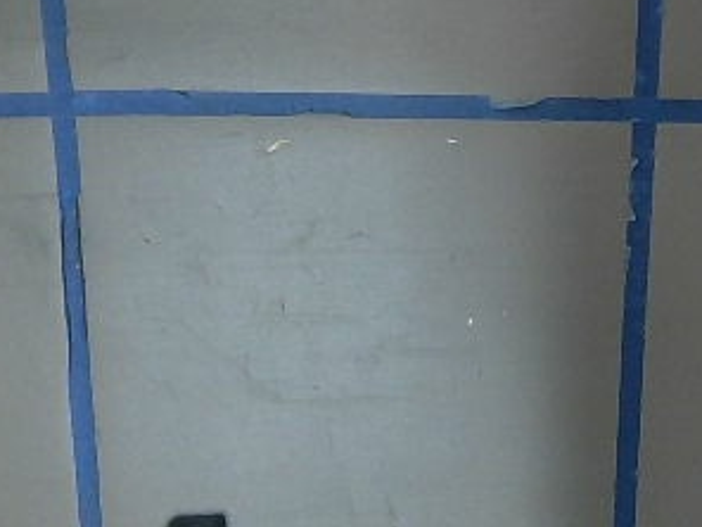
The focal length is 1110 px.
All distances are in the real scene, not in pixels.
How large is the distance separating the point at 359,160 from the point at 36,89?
133 millimetres

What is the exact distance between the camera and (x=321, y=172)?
46.0cm

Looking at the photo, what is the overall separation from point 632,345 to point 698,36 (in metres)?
0.131

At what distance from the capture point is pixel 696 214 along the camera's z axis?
0.446 m

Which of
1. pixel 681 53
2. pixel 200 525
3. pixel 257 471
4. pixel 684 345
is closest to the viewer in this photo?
pixel 200 525

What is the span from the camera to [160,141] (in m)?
0.465

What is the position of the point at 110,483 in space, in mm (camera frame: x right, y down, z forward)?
(-105, 97, 505)

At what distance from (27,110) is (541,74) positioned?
0.209 m

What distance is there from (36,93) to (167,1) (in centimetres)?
6.6

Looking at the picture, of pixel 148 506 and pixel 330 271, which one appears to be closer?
pixel 330 271

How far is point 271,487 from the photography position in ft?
1.629

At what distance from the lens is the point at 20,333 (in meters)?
0.492

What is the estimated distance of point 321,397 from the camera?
0.484 m

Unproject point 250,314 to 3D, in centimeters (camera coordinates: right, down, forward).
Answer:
(-4.2, 2.2, 47.8)

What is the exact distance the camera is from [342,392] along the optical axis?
0.482 metres

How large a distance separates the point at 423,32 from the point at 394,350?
0.134 metres

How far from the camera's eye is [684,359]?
461mm

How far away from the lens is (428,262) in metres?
0.464

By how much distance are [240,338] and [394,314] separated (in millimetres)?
67

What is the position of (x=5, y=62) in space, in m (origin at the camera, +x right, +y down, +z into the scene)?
(-0.137, -0.081, 0.465)

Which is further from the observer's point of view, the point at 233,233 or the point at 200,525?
the point at 233,233

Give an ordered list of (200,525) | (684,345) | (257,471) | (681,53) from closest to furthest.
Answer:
(200,525), (681,53), (684,345), (257,471)

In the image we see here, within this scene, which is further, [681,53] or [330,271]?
[330,271]
